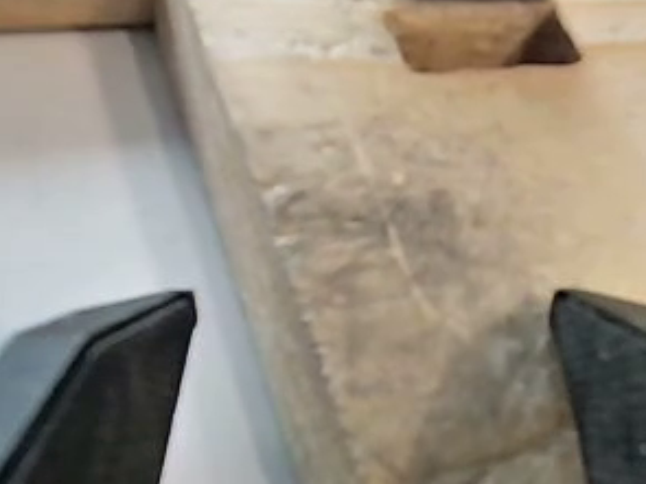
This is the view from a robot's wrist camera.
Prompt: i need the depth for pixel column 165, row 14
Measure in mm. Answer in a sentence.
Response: It's about 134mm away.

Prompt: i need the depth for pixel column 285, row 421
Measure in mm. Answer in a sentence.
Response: It's about 105mm away.

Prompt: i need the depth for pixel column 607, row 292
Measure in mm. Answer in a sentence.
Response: It's about 106mm away.

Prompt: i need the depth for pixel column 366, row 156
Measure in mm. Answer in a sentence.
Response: It's about 108mm away.

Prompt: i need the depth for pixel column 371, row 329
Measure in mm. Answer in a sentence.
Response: It's about 92mm away.

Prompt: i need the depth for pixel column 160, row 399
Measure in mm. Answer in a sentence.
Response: It's about 88mm away.

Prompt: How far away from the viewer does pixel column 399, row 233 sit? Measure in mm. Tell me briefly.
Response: Maybe 102mm.

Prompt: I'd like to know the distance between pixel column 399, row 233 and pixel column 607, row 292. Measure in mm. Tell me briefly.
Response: Approximately 36mm.

